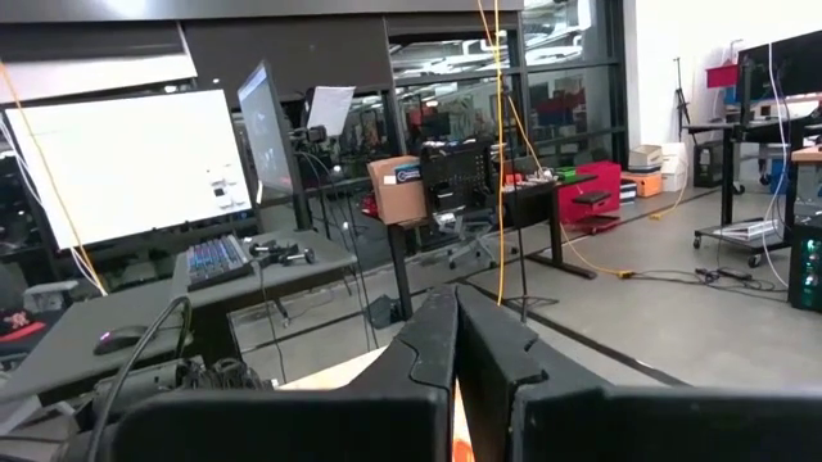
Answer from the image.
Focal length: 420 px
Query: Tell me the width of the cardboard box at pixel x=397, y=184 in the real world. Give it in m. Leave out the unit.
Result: 0.278
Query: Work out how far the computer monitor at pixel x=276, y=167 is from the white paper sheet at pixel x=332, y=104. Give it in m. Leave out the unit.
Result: 2.125
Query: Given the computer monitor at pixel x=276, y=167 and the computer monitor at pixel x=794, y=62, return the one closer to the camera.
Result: computer monitor at pixel x=276, y=167
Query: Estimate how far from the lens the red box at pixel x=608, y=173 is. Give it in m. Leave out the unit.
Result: 4.308
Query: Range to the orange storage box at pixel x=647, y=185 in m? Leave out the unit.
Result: 4.882
